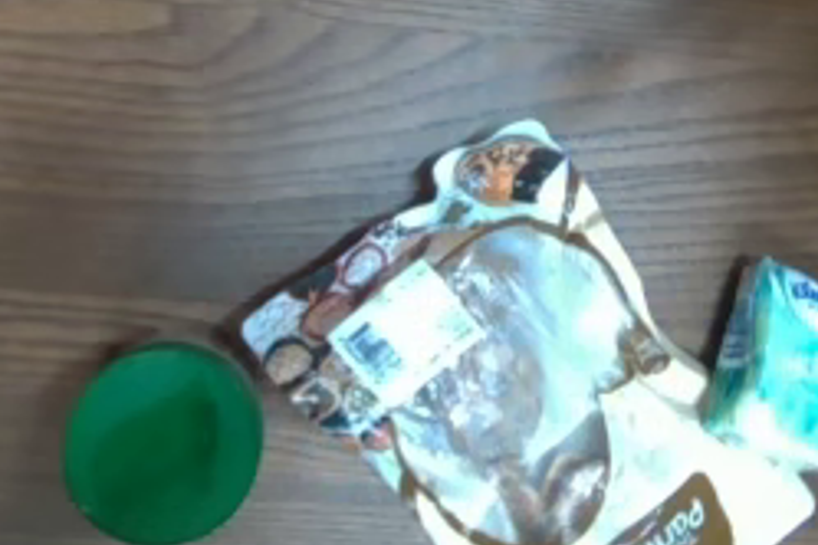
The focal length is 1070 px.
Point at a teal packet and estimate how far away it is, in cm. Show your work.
Pixel: (796, 326)
Endpoints: (767, 453), (813, 281)
Span in pixels = sqrt((813 - 767)^2 + (453 - 281)^2) = 178 px
Physical span: about 7.3 cm
Distance = focal length * physical span / span in pixels = 1070 * 7.3 / 178 = 43.9 cm
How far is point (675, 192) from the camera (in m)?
0.473
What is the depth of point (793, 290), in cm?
44.2
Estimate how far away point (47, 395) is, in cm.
43.1
